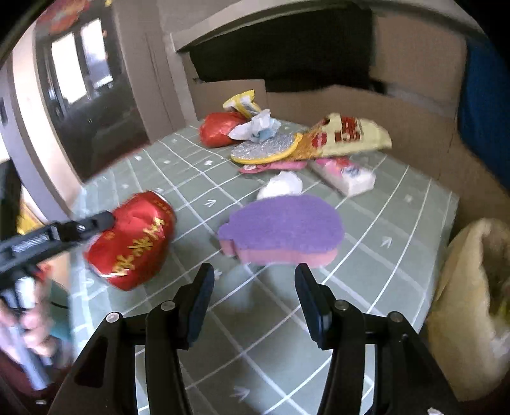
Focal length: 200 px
> Should the tissue pack go left or right if it is to be horizontally centred in this photo?
Left.
> Hey, the place where the tissue pack seen at <347, 172> is: how would the white wad seen at <282, 185> have to move to get there, in the camera's left/right, up/down and forward/back? I need it in m.
Right by 0.087 metres, up by 0.022 metres and forward by 0.018 metres.
